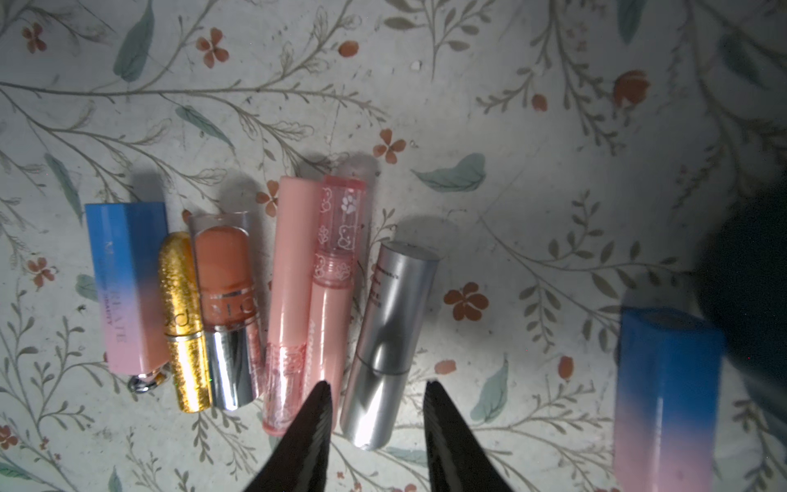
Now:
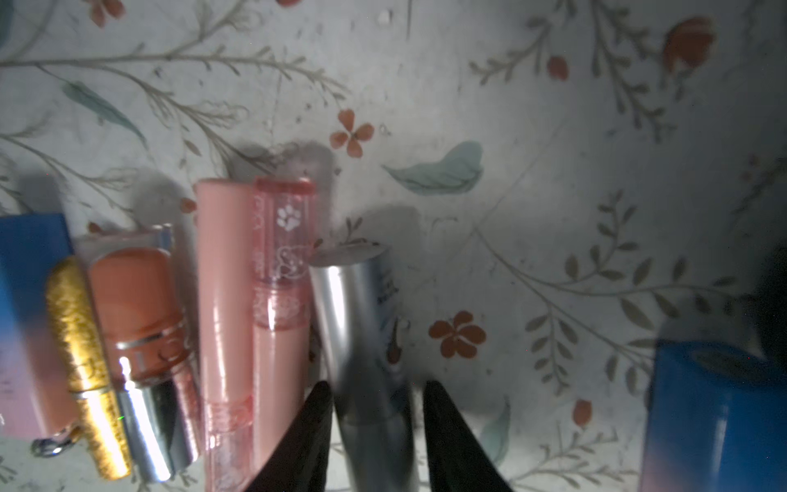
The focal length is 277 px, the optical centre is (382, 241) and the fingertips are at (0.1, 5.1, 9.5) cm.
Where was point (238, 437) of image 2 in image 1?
[293, 377]
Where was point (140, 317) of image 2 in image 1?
[229, 277]
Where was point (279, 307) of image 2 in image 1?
[336, 271]
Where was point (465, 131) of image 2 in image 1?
[473, 146]
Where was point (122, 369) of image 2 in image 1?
[213, 316]
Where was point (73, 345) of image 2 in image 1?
[175, 298]
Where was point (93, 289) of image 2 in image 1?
[197, 253]
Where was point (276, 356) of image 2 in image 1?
[329, 309]
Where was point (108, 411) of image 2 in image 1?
[192, 354]
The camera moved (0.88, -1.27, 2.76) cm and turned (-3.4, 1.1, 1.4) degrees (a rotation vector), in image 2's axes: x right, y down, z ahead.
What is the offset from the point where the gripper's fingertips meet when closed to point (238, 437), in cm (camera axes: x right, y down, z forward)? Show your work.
Match in image 1: (293, 377)
Lens distortion: small
Corrected for the turn = (293, 377) rotated by (3.4, -1.1, -1.4) degrees = (293, 360)
Shift in y = 360 − 437 = -77 px
Pixels from centre = 360 − 241 = 119 px
Depth = (focal length × move down − pixels from centre × move ahead) ÷ shift = (277 × (-1.27) − 119 × 2.76) ÷ (-77) = (-351.79 − 328.44) ÷ (-77) = -680.23 ÷ (-77) = 8.8 cm
Right of the camera ≈ -4.6 cm
Down from the camera ≈ 5.8 cm
From the fingertips = (right, down, depth) − fingertips = (-4.6, 5.8, 8.8) − (0.1, 5.1, 9.5) = (-4.7, 0.7, -0.7) cm
Is that point where the fingertips would close? maybe
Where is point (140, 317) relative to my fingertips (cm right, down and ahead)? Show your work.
Match in image 1: (229, 277)
Lens distortion: small
Corrected for the turn = (229, 277) rotated by (3.4, -1.1, -1.4) degrees = (224, 264)
Shift in x = 224 − 140 = 84 px
Pixels from centre = 224 − 382 = -158 px
Depth = (focal length × move right − pixels from centre × move ahead) ÷ shift = (277 × 0.88 − (-158) × 2.76) ÷ 84 = (243.76 − (-436.08)) ÷ 84 = 679.84 ÷ 84 = 8.1 cm
Right of the camera = (x − centre x) × depth ÷ focal length = (140 − 382) × 8.1 ÷ 277 = -7.1 cm
Down from the camera = (y − centre y) × depth ÷ focal length = (317 − 241) × 8.1 ÷ 277 = 2.2 cm
From the fingertips = (right, down, depth) − fingertips = (-7.1, 2.2, 8.1) − (0.1, 5.1, 9.5) = (-7.2, -2.9, -1.4) cm
Is that point where the fingertips would close? no
